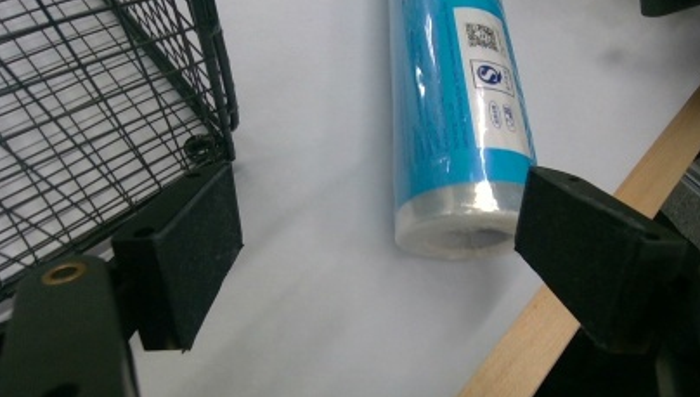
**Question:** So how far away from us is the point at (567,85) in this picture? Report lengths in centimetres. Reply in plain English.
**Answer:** In camera coordinates, the point at (567,85) has a depth of 24.4 cm.

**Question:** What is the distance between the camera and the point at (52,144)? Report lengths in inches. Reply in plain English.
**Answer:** The point at (52,144) is at a depth of 6.6 in.

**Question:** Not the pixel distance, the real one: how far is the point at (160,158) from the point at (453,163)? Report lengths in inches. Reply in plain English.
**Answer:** Straight-line distance, the point at (160,158) to the point at (453,163): 5.2 in.

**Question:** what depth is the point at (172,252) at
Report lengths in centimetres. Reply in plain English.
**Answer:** The point at (172,252) is at a depth of 7.2 cm.

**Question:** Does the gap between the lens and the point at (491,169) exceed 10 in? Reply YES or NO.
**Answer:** NO.

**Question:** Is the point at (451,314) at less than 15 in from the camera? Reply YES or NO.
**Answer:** YES.

